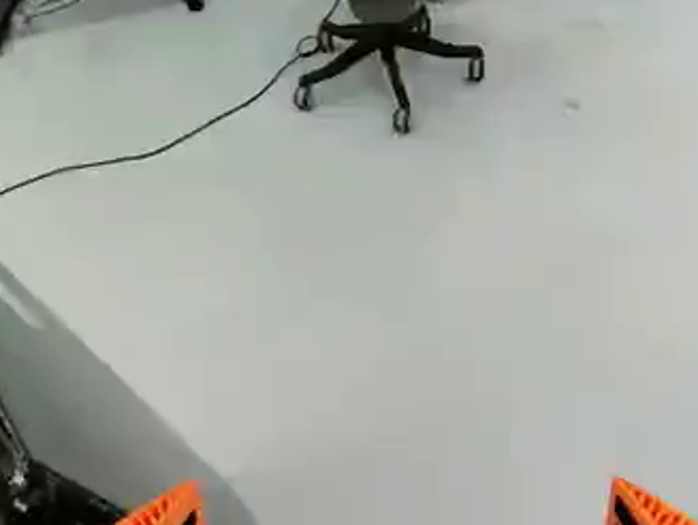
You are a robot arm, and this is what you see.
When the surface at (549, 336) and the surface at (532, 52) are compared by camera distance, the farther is the surface at (532, 52).
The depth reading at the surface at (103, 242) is 1.64 m.
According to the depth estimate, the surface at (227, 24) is 2.48 m from the camera.
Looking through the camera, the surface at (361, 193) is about 1.62 m away.
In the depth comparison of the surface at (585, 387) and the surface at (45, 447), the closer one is the surface at (45, 447).
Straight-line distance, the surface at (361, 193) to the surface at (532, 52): 0.93 m.
